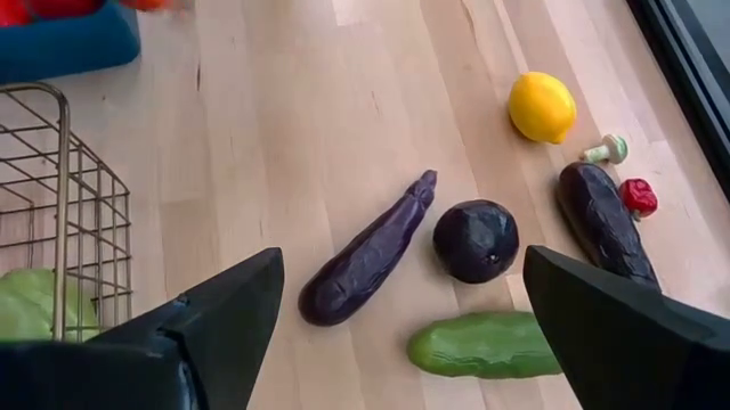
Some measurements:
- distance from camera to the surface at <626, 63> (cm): 40.0
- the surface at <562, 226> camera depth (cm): 33.9
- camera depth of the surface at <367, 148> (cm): 35.0
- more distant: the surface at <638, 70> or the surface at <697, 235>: surface at <638, 70>
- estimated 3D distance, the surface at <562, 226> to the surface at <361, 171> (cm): 19.3
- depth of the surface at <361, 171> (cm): 34.3
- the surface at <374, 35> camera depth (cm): 39.1
